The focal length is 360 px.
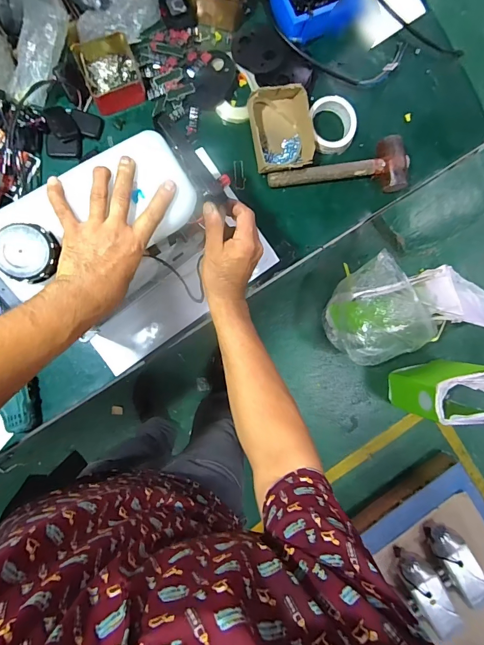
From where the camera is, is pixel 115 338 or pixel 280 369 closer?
pixel 115 338

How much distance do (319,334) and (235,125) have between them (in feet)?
3.076

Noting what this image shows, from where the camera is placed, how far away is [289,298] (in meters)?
1.443

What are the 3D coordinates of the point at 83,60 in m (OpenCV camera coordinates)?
(-0.289, -0.479, 0.663)

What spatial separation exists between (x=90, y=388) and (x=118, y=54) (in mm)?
635

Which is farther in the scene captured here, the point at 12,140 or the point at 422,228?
the point at 422,228

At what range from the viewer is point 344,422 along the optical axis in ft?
5.008

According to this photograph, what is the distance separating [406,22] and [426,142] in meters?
0.248

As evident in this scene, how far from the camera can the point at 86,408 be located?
139.6 centimetres

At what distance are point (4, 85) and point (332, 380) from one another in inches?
53.44

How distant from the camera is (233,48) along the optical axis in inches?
26.96

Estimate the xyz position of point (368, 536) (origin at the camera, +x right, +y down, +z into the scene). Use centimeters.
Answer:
(50.2, 84.8, 140.4)

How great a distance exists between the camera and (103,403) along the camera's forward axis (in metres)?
1.406

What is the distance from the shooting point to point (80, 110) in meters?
0.679

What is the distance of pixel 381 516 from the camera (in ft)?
4.660

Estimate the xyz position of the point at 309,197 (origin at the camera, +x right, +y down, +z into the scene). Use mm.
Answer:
(140, -259, 741)

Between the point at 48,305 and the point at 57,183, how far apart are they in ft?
0.525

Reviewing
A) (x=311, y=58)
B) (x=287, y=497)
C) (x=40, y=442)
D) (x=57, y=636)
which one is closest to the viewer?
(x=57, y=636)

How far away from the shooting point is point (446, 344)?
1610mm

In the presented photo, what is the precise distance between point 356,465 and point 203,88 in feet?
4.737

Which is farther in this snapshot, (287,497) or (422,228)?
(422,228)

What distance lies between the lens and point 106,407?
4.594ft

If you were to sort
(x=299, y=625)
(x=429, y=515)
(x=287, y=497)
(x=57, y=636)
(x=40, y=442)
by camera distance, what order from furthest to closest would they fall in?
1. (x=429, y=515)
2. (x=40, y=442)
3. (x=287, y=497)
4. (x=299, y=625)
5. (x=57, y=636)
